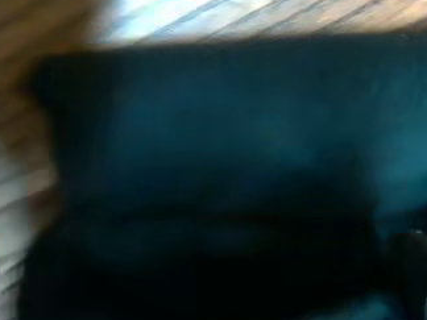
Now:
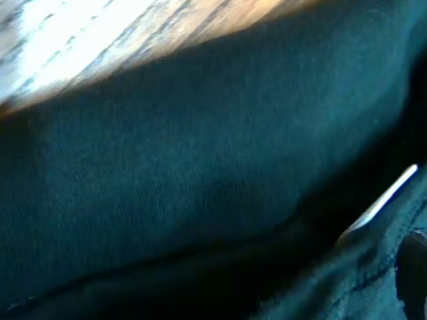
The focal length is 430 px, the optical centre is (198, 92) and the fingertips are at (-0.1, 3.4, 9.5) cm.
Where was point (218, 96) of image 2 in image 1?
[340, 92]
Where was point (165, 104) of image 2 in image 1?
[289, 84]
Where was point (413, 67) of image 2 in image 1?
out of view
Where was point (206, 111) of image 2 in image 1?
[324, 103]
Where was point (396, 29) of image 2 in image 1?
out of view
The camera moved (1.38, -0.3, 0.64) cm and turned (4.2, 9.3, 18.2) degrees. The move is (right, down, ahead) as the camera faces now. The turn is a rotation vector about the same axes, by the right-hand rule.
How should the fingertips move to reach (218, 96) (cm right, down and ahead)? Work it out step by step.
Same point in image 1: (340, 92)
Lens distortion: small
Corrected for the turn = (340, 92) rotated by (-4.2, -9.3, -18.2) degrees = (265, 91)
Parallax in x = 265 - 218 = 47 px
Pixels from centre = 265 - 198 = 67 px
Depth = (focal length * move right - pixels from centre * move ahead) / parallax = (430 * 1.38 - 67 * 0.64) / 47 = (593.4 - 42.88) / 47 = 550.52 / 47 = 11.7 cm
Right of the camera = (x - centre x) * depth / focal length = (218 - 198) * 11.7 / 430 = 0.5 cm
Down from the camera = (y - centre y) * depth / focal length = (96 - 92) * 11.7 / 430 = 0.1 cm
Offset = (right, down, depth) - fingertips = (0.5, 0.1, 11.7) - (-0.1, 3.4, 9.5) = (0.6, -3.3, 2.2) cm
Is that point where the fingertips would close? no
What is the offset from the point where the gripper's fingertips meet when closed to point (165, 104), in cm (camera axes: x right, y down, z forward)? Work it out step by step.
Same point in image 1: (289, 84)
Lens distortion: small
Corrected for the turn = (289, 84) rotated by (-4.2, -9.3, -18.2) degrees = (217, 98)
Parallax in x = 217 - 165 = 52 px
Pixels from centre = 217 - 198 = 19 px
Depth = (focal length * move right - pixels from centre * move ahead) / parallax = (430 * 1.38 - 19 * 0.64) / 52 = (593.4 - 12.16) / 52 = 581.24 / 52 = 11.2 cm
Right of the camera = (x - centre x) * depth / focal length = (165 - 198) * 11.2 / 430 = -0.9 cm
Down from the camera = (y - centre y) * depth / focal length = (104 - 92) * 11.2 / 430 = 0.3 cm
Offset = (right, down, depth) - fingertips = (-0.9, 0.3, 11.2) - (-0.1, 3.4, 9.5) = (-0.8, -3.1, 1.7) cm
Is that point where the fingertips would close? no
